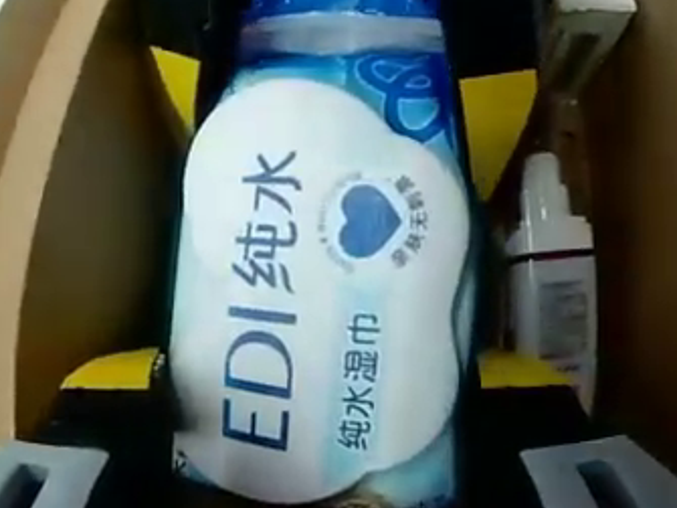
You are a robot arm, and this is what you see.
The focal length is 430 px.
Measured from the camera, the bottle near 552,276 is 119 mm away.
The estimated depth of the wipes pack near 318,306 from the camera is 96 mm.
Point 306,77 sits 103 mm from the camera.
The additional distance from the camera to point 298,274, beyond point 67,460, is 37 mm.
